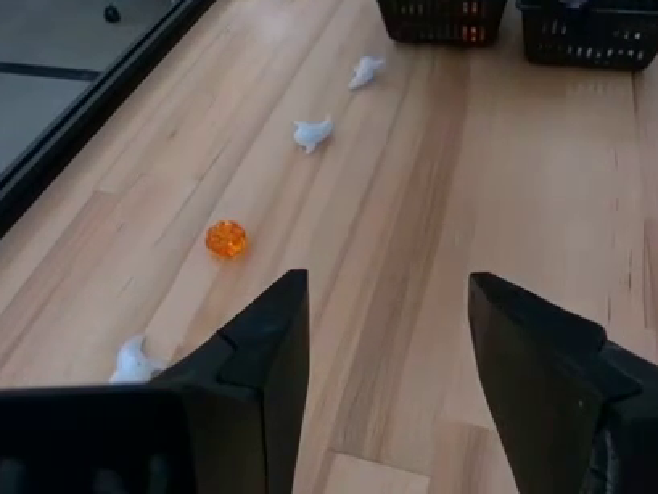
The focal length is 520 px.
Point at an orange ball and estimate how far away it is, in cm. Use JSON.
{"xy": [226, 235], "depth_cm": 30.4}
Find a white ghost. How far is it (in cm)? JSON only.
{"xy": [143, 364], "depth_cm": 25.9}
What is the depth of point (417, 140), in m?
0.36
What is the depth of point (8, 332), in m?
0.29
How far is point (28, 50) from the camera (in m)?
2.29
